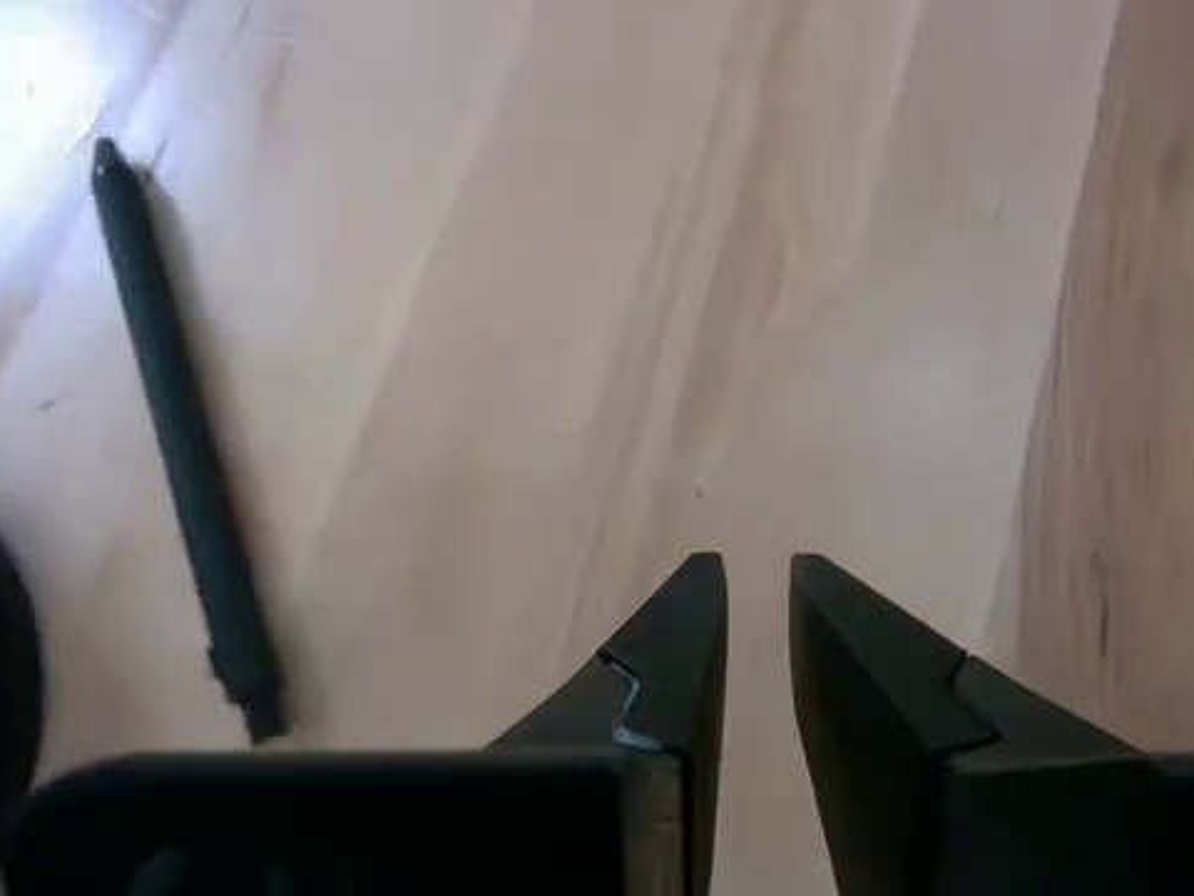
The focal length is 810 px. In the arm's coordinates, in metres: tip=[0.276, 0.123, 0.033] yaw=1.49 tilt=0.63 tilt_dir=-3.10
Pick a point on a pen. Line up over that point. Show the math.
Pen: at (185, 449)
Spot straight below the gripper: (773, 621)
Gap right in the picture ≈ -0.121 m
Gap up in the picture ≈ 0.035 m
Picture right, in the arm's axes = (cos(yaw), sin(yaw)) = (cos(1.49), sin(1.49)) = (0.081, 0.997)
Picture up, in the arm's axes = (-sin(yaw), cos(yaw)) = (-0.997, 0.081)
Move = gap right × picture right + gap up × picture up = -0.121 × (0.081, 0.997) + 0.035 × (-0.997, 0.081) = (-0.045, -0.118) m
New position = tip + move = (0.276, 0.123) + (-0.045, -0.118) = (0.231, 0.005) m
Length of the move = √((-0.045)² + (-0.118)²) = 0.126 m
Already lined up (within 0.02 m)? 0.126 ≥ 0.02, so no
